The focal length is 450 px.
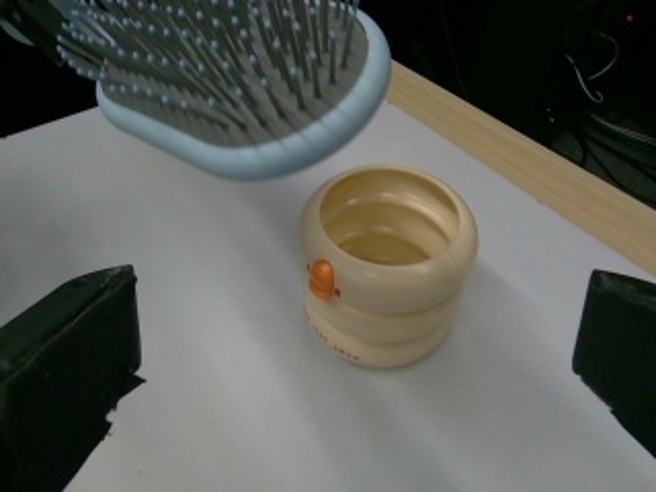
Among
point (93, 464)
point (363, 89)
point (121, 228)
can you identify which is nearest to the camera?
point (363, 89)

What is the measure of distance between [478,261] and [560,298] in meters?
0.063

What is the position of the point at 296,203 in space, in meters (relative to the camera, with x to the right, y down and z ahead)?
(-0.029, -0.037, 0.398)

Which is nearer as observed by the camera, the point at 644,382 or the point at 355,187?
the point at 644,382

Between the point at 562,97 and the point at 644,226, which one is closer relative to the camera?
the point at 644,226

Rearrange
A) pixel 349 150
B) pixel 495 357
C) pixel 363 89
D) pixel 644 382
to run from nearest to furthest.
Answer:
1. pixel 644 382
2. pixel 363 89
3. pixel 495 357
4. pixel 349 150

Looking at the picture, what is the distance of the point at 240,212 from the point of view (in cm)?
39.2

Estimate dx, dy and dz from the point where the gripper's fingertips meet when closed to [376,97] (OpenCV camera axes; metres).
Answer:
(0.008, -0.047, 0.008)

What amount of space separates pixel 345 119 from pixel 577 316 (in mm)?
279

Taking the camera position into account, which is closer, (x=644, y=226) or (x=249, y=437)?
(x=249, y=437)

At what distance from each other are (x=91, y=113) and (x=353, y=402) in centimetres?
43.5

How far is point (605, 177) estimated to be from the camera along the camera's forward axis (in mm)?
1446

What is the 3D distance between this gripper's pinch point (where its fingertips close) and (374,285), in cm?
11.6

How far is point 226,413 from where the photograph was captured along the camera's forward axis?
0.277 metres

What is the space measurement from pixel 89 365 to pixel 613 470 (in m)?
0.294

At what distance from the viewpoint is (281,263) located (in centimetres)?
35.4

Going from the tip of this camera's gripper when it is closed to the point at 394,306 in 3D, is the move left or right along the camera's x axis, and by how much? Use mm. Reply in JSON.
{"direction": "right", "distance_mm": 30}

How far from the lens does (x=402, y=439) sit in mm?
267

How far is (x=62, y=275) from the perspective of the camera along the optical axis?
0.347 metres

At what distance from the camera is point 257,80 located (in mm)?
121

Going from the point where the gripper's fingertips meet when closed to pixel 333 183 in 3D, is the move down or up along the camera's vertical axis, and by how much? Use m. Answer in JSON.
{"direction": "up", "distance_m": 0.044}

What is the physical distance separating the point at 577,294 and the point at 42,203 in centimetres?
45.8

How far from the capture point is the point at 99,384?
7.2cm

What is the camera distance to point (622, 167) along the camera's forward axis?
1.473m

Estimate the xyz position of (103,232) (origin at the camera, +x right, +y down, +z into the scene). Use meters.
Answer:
(-0.194, -0.011, 0.377)

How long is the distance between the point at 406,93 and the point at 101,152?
361mm

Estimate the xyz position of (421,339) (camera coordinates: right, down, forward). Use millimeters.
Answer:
(56, 56, 271)
